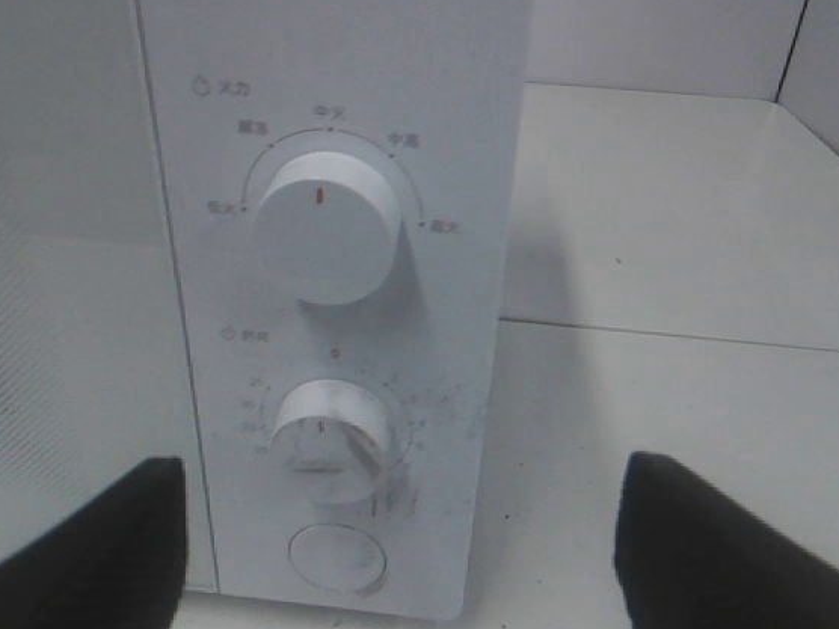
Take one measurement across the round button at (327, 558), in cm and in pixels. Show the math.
Physical size ≈ 3.5 cm
Edges: (288, 558), (384, 558)
Size in pixels = 384 - 288 = 96 px
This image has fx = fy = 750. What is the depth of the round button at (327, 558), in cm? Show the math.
Depth = focal length × physical size / size in pixels = 750 × 3.5 / 96 = 27.3 cm
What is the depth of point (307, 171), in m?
0.184
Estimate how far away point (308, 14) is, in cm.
17.7
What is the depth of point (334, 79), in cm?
18.4
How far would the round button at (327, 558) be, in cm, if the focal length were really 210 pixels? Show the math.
Depth = focal length × physical size / size in pixels = 210 × 3.5 / 96 = 7.7 cm
